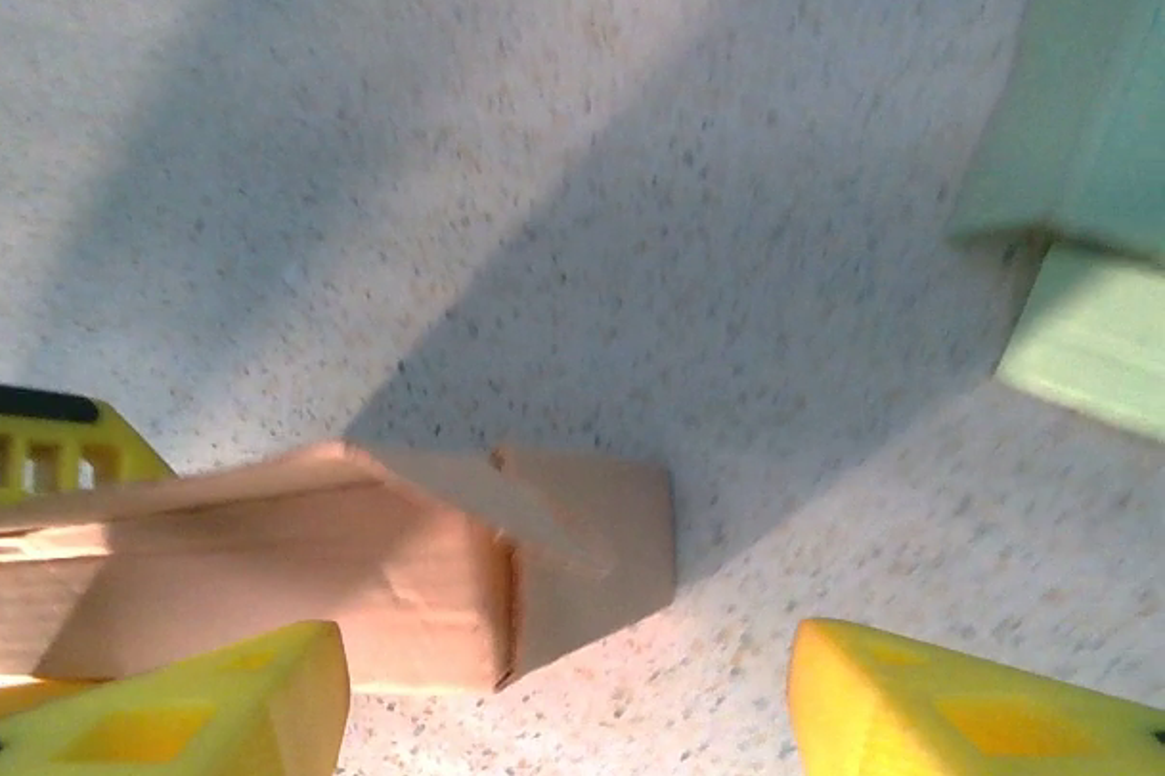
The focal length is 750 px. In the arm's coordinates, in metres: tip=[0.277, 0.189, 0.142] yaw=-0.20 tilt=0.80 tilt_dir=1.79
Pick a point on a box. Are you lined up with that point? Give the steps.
Box: at (465, 570)
Going straight down, the gripper lands at: (748, 610)
Gap right in the image ~ -0.030 m
Gap up in the image ~ 0.011 m
Image right, in the arm's axes = (cos(yaw), sin(yaw)) = (cos(-0.20), sin(-0.20)) = (0.980, -0.199)
Image up, in the arm's axes = (-sin(yaw), cos(yaw)) = (0.199, 0.980)
Move = gap right * image right + gap up * image up = -0.030 * (0.980, -0.199) + 0.011 * (0.199, 0.980) = (-0.027, 0.017) m
Target = tip + move = (0.277, 0.189) + (-0.027, 0.017) = (0.250, 0.206) m
Distance to move = sqrt((-0.027)**2 + 0.017**2) = 0.032 m
Lined up (within 0.02 m)? 0.032 >= 0.02, so no
